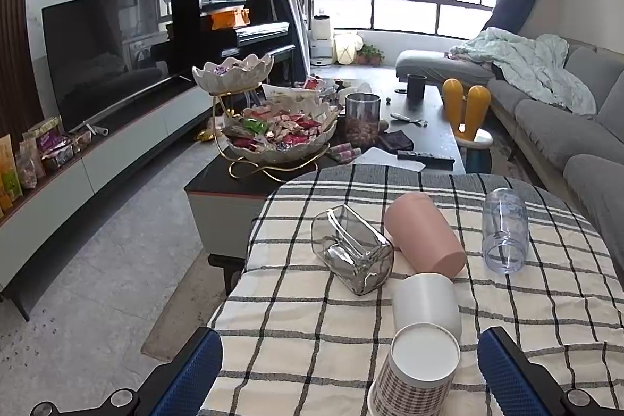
If y increases upward from the bottom of the image, is the y of the pink cup at x=420, y=230 minus the y of the paper cup at x=407, y=395 positive or negative? -> Positive
Nudging the pink cup at x=420, y=230 so it sits further from the image's vertical centre line means moving it which way, left or right? -> Right
Should a rope on the paper cup at x=407, y=395 be pulled rightwards to centre it in the frame? -> No
